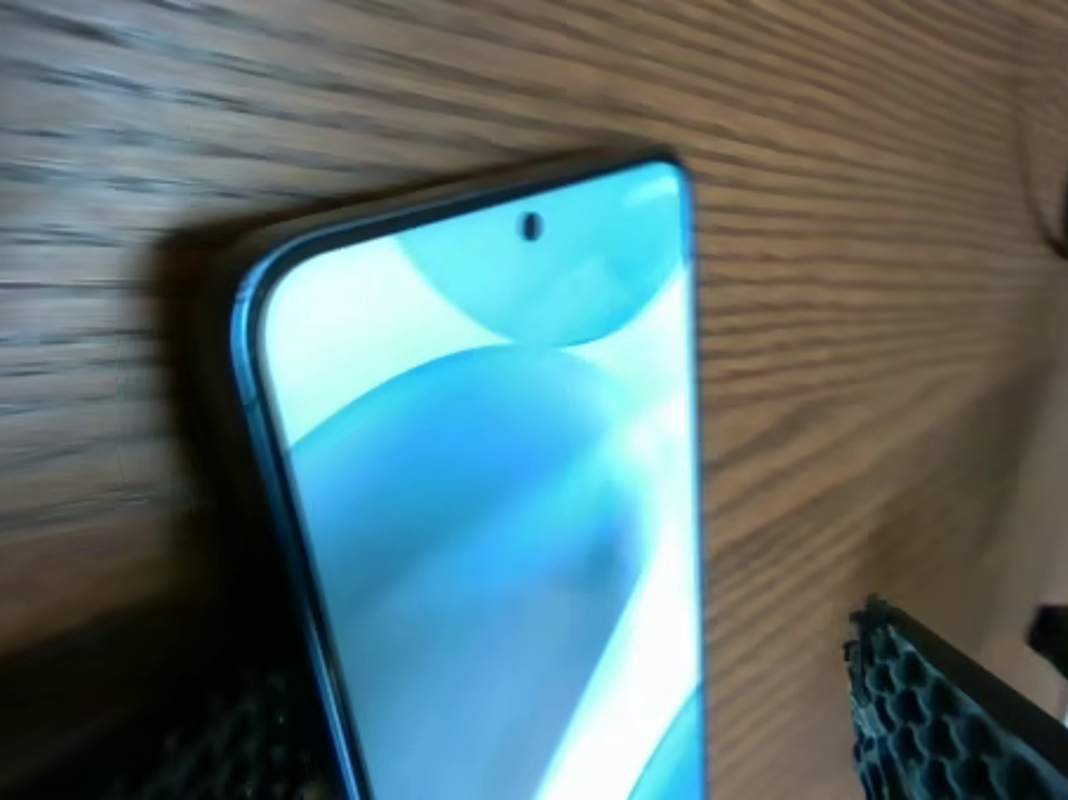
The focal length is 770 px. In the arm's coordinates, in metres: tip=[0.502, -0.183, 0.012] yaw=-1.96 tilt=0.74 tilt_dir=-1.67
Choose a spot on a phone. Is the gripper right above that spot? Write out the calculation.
Phone: pixel (455, 384)
Where the gripper would land: (515, 616)
Error right in the image ≈ -0.008 m
Error up in the image ≈ 0.033 m
Image right, in the arm's axes = (cos(yaw), sin(yaw)) = (cos(-1.96), sin(-1.96)) = (-0.379, -0.925)
Image up, in the arm's axes = (-sin(yaw), cos(yaw)) = (0.925, -0.379)
Move = error right × image right + error up × image up = -0.008 × (-0.379, -0.925) + 0.033 × (0.925, -0.379) = (0.034, -0.005) m
Goal = tip + move = (0.502, -0.183) + (0.034, -0.005) = (0.536, -0.188) m
Distance to move = √(0.034² + (-0.005)²) = 0.034 m
Lined up (within 0.02 m)? 0.034 ≥ 0.02, so no
